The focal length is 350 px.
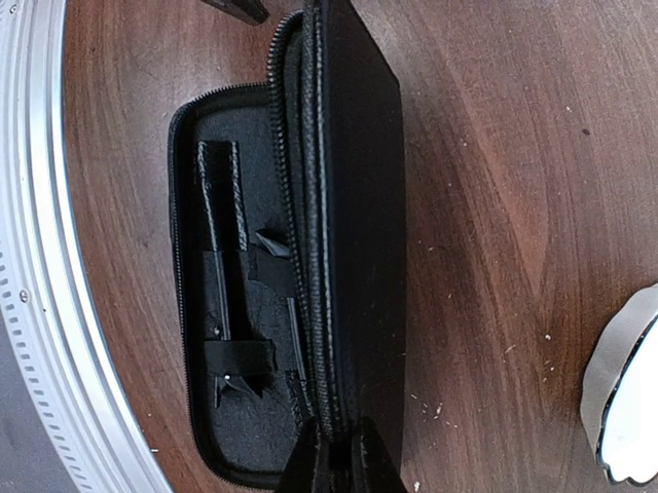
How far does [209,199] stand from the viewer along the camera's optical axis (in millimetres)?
161

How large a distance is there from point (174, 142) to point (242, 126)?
0.036m

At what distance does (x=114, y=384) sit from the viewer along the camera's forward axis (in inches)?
7.82

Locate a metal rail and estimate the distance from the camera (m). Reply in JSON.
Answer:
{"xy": [32, 257], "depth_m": 0.198}

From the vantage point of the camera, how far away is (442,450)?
0.180 meters

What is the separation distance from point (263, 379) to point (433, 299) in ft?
0.319

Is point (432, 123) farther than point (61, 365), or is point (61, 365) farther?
point (61, 365)

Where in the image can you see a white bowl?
[625,401]

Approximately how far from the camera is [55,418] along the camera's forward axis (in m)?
0.209

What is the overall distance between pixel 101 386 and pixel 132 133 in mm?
179

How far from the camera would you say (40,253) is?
19.7 centimetres

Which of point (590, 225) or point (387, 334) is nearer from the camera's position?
point (387, 334)

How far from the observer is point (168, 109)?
0.587 ft

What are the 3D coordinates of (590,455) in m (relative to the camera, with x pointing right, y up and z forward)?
(0.185, -0.152, 0.171)

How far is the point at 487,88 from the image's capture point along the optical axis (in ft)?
0.529

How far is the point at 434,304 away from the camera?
0.569ft

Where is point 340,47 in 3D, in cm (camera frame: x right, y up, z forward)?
(0.2, 5.1, 8.0)

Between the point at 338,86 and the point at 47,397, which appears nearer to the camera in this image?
the point at 338,86

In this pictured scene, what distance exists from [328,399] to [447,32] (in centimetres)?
18.6
